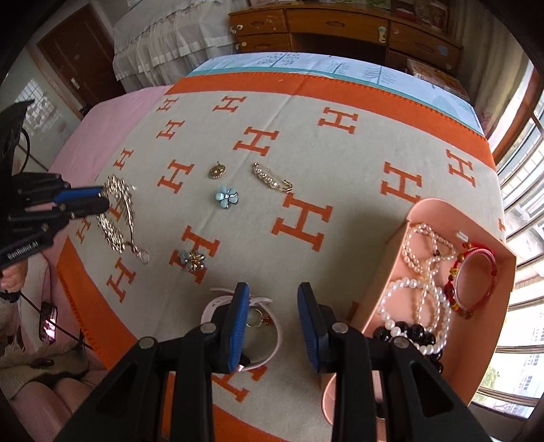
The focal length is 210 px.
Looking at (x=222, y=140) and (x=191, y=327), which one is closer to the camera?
(x=191, y=327)

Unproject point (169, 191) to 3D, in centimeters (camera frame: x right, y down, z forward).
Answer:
(-12.6, -5.2, 22.9)

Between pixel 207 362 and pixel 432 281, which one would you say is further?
pixel 432 281

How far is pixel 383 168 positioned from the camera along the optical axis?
18.9cm

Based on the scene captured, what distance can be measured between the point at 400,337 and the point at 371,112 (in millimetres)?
270

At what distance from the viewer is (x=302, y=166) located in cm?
20.5

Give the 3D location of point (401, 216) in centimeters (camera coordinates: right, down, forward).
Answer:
(12.1, -1.7, 16.7)

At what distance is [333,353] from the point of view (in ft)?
0.227

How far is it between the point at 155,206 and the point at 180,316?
135 mm

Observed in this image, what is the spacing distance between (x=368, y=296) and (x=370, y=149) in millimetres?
158

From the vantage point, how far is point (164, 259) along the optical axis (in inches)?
7.75

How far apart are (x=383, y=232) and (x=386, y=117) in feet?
0.556

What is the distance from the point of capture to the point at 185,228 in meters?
0.205

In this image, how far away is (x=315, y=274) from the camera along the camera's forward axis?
0.165 meters

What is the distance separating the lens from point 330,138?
214 mm

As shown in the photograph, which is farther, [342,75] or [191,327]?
[342,75]

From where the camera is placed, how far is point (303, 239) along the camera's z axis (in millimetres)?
178
